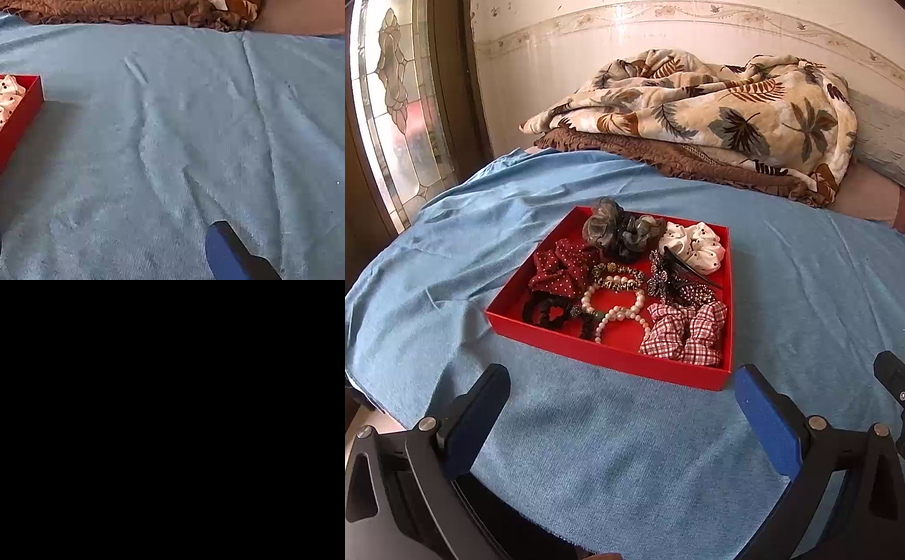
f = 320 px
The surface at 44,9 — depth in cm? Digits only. 57.6
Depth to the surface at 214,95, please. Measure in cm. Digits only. 40.0
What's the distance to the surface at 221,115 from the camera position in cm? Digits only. 37.1
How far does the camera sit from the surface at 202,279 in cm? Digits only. 21.5
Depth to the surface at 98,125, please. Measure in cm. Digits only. 34.3
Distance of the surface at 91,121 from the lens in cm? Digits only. 34.5
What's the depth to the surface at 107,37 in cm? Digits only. 52.0
